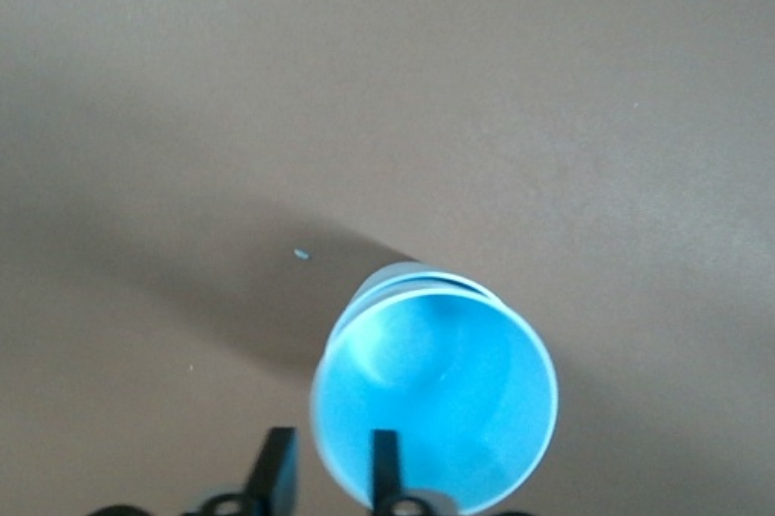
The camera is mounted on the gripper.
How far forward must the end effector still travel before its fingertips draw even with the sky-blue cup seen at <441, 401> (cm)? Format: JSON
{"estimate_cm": 11.1}
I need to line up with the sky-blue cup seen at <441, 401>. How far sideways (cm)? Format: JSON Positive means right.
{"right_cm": 4.3}
